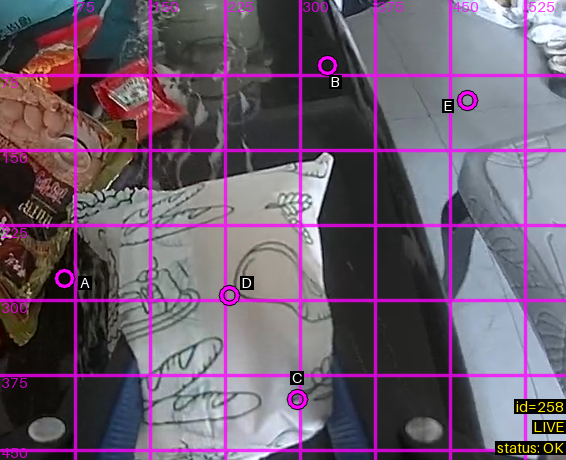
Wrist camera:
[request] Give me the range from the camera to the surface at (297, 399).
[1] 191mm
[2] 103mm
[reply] [2]
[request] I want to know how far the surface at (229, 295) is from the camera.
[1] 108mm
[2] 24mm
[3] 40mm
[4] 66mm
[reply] [1]
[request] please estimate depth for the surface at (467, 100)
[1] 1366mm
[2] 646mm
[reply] [1]
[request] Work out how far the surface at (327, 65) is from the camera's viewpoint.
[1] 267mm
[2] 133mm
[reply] [1]
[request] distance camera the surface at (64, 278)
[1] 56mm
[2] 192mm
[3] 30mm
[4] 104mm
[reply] [2]
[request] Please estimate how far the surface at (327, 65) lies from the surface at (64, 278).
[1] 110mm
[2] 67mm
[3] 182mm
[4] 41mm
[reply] [3]
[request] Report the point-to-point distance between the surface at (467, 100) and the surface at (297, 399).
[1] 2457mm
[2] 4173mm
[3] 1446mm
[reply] [3]
